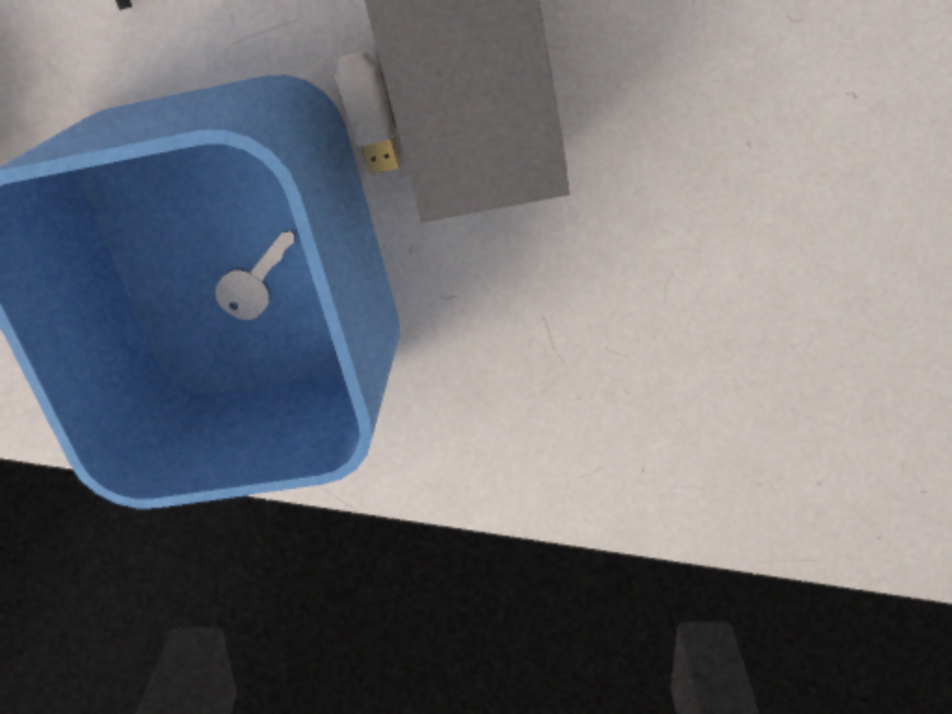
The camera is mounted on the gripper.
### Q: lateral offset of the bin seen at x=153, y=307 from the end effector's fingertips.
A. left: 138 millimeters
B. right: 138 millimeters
A

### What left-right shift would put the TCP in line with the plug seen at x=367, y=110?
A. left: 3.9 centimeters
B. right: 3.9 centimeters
A

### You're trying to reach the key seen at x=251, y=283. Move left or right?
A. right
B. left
B

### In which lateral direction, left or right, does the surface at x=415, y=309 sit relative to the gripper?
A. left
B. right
A

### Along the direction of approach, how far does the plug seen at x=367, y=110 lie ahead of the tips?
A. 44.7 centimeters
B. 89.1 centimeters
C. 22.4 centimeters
C

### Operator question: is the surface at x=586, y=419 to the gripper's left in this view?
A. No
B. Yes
A

